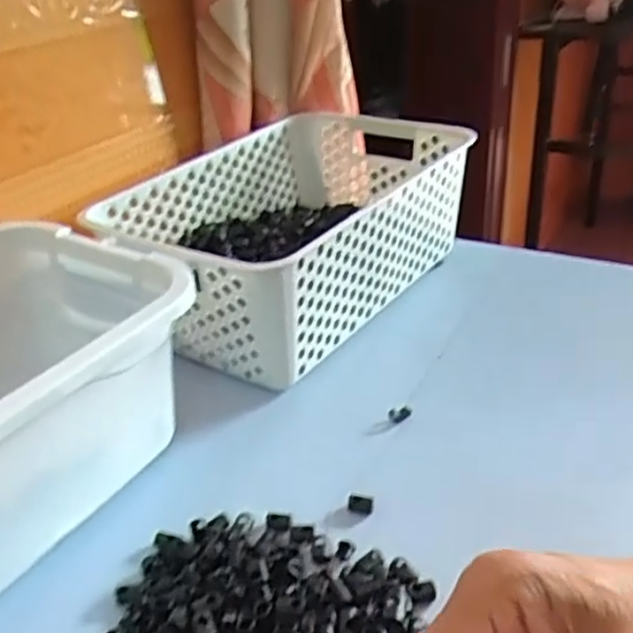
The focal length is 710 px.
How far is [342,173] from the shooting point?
2.337ft

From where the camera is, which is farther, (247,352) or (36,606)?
(247,352)

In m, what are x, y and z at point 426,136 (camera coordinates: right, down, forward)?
(0.100, -0.164, 0.645)

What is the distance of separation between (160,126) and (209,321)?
214 millimetres

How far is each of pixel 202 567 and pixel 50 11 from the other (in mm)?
400

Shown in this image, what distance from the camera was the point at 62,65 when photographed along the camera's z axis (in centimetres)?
52.9

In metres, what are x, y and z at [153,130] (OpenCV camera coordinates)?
(-0.142, -0.162, 0.613)

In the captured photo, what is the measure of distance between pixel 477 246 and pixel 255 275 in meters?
0.287

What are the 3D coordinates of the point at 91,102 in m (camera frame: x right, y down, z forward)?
(-0.179, -0.170, 0.559)

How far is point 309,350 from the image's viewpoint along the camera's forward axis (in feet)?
1.684

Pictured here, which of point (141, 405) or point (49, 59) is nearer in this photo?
point (141, 405)

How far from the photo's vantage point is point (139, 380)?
1.372ft

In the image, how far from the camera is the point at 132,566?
0.383 m

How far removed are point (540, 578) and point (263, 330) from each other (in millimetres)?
287

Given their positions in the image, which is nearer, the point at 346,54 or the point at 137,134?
the point at 137,134

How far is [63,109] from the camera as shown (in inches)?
21.09

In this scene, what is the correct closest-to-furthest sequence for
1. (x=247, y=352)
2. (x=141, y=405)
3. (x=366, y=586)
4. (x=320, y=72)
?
1. (x=366, y=586)
2. (x=141, y=405)
3. (x=247, y=352)
4. (x=320, y=72)

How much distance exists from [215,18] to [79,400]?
0.382 meters

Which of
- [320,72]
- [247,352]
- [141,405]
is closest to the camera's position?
[141,405]

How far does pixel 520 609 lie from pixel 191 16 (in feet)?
1.795

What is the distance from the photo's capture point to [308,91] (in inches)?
27.35

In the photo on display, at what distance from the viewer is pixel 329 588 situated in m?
0.359

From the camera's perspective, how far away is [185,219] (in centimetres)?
62.1
